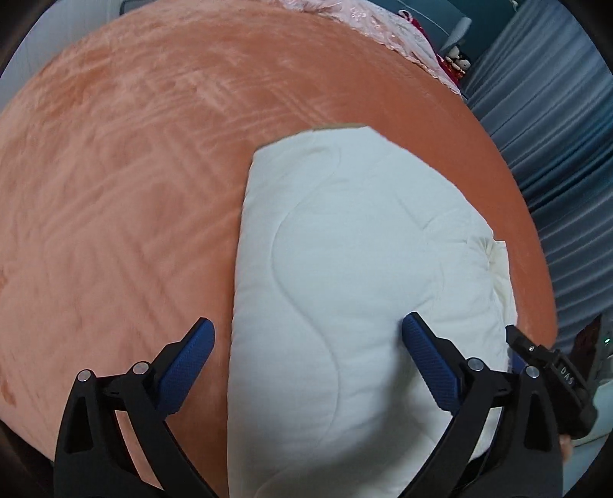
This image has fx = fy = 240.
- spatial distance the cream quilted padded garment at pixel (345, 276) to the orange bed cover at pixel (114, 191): 20.1 cm
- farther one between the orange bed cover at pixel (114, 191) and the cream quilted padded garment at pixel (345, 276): The orange bed cover
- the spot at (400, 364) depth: 10.6 cm
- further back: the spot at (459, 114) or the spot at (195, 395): The spot at (459, 114)
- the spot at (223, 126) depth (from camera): 22.1 cm
